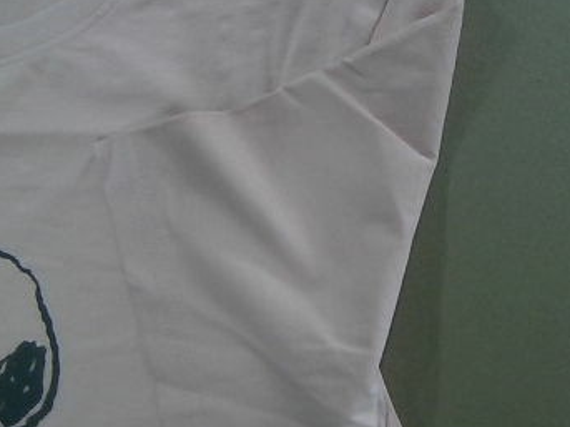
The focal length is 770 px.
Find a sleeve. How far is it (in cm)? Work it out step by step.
Location: (265, 216)
Edges: (110, 214), (407, 255)
Span in pixels = sqrt((407 - 110)^2 + (255 - 214)^2) = 300 px
Actual span ≈ 13.1 cm
Depth = focal length * actual span / span in pixels = 770 * 13.1 / 300 = 33.6 cm
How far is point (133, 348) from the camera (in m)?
0.32
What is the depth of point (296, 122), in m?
0.33
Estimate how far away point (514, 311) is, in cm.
29.4
